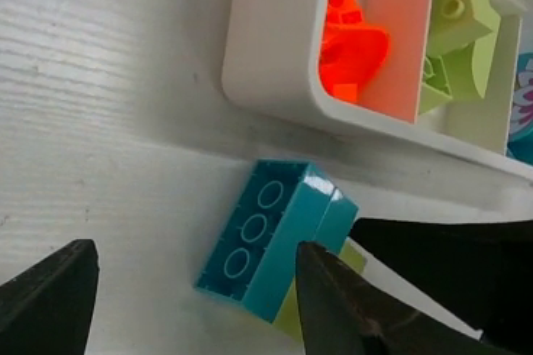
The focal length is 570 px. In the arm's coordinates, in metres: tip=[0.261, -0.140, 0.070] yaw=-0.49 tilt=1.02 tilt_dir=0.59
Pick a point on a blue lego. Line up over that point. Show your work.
Blue lego: at (288, 205)
Where the gripper would land: (95, 230)
Offset right in the picture ~ 0.066 m
Offset up in the picture ~ 0.007 m
Picture right, in the arm's axes = (cos(yaw), sin(yaw)) = (cos(-0.49), sin(-0.49)) = (0.882, -0.471)
Picture up, in the arm's axes = (-sin(yaw), cos(yaw)) = (0.471, 0.882)
Move = offset right * picture right + offset up * picture up = 0.066 * (0.882, -0.471) + 0.007 * (0.471, 0.882) = (0.062, -0.025) m
New position = tip + move = (0.261, -0.140) + (0.062, -0.025) = (0.323, -0.165) m
Distance to move = sqrt(0.062**2 + (-0.025)**2) = 0.067 m
Already lined up (within 0.02 m)? 0.067 >= 0.02, so no
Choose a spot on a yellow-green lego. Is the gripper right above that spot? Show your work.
Yellow-green lego: at (462, 16)
Where the gripper would land: (95, 230)
Offset right in the picture ~ 0.148 m
Offset up in the picture ~ 0.087 m
Picture right, in the arm's axes = (cos(yaw), sin(yaw)) = (cos(-0.49), sin(-0.49)) = (0.882, -0.471)
Picture up, in the arm's axes = (-sin(yaw), cos(yaw)) = (0.471, 0.882)
Move = offset right * picture right + offset up * picture up = 0.148 * (0.882, -0.471) + 0.087 * (0.471, 0.882) = (0.172, 0.007) m
New position = tip + move = (0.261, -0.140) + (0.172, 0.007) = (0.433, -0.133) m
Distance to move = sqrt(0.172**2 + 0.007**2) = 0.172 m
Lined up (within 0.02 m)? 0.172 >= 0.02, so no
